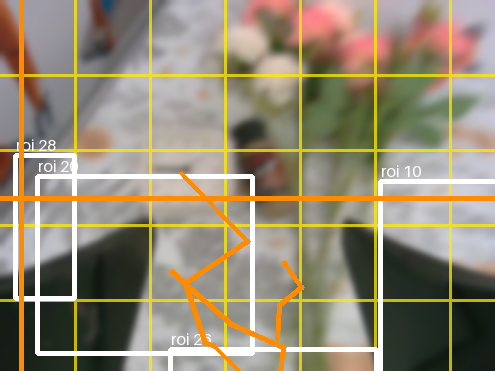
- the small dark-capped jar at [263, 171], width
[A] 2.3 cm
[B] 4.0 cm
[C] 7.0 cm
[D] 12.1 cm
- [B] 4.0 cm
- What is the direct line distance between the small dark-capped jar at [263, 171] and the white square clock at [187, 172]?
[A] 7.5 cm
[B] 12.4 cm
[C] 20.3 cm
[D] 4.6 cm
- [A] 7.5 cm
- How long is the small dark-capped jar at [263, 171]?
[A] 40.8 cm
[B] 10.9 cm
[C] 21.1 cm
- [B] 10.9 cm
